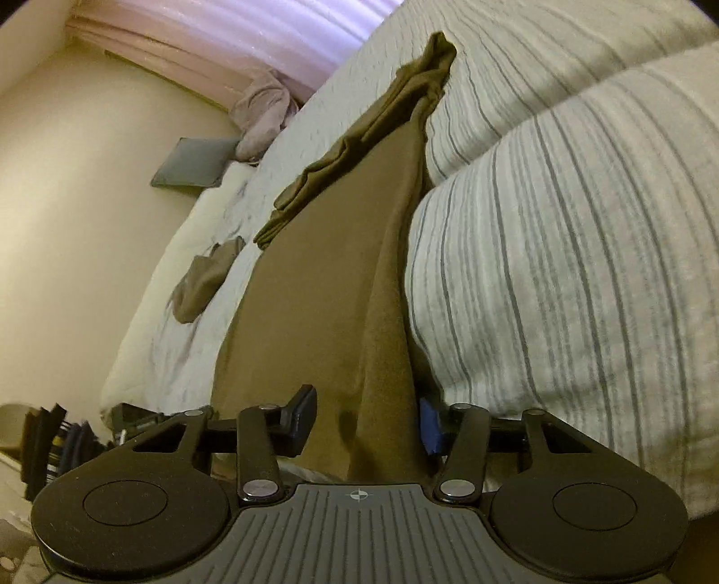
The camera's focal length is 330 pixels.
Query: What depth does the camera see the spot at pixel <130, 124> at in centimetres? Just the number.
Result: 146.5
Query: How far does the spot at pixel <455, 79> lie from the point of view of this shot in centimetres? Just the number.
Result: 24.5
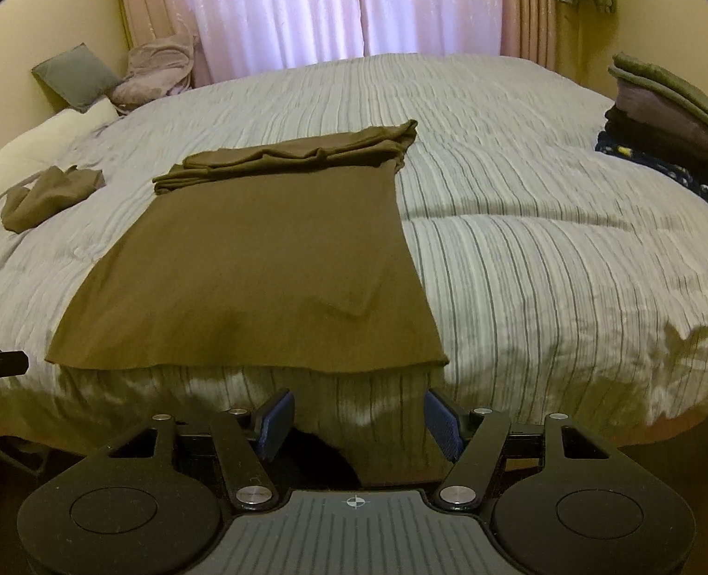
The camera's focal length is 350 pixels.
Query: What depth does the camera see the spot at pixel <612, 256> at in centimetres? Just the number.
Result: 26.0
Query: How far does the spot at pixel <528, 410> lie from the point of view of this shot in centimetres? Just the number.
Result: 23.8
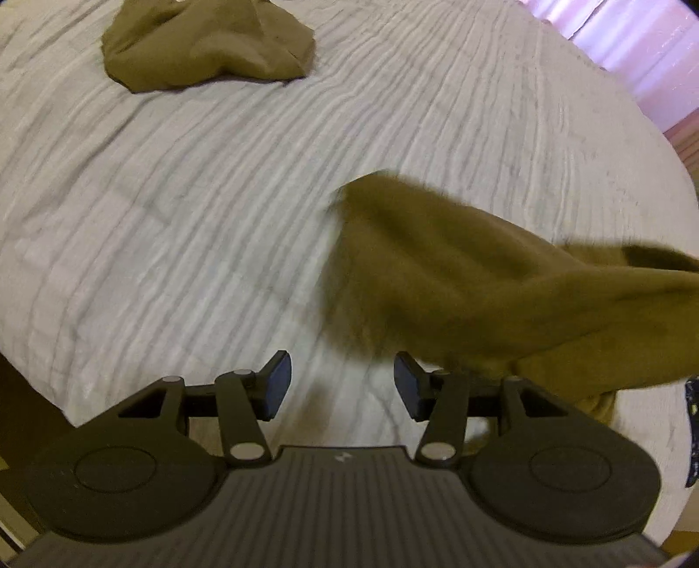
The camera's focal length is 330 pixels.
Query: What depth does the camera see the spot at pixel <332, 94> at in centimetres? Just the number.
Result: 36.6
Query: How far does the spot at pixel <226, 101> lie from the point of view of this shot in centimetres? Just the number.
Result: 32.1
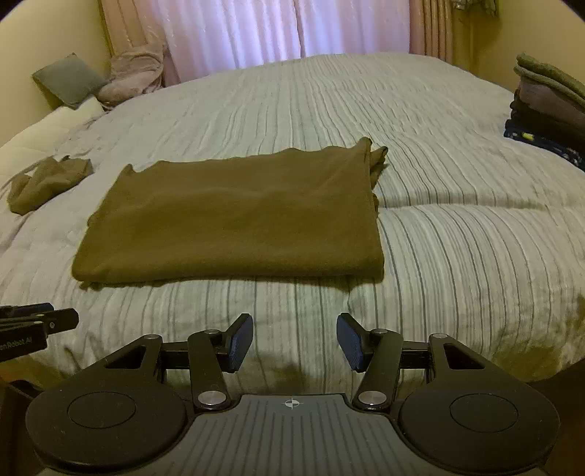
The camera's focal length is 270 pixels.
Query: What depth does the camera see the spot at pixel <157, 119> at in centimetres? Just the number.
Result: 76.3
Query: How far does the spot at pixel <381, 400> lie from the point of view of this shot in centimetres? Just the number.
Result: 5.8
